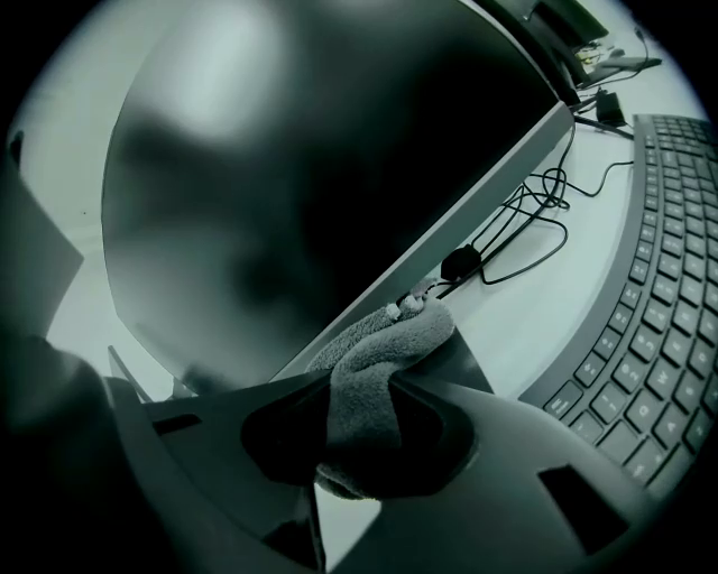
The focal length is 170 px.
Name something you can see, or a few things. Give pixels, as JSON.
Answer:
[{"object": "folded grey cloth", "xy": [393, 338]}]

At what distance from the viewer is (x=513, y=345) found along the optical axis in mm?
116

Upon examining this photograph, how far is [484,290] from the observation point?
184 millimetres

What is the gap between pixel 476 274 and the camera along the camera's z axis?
213 mm
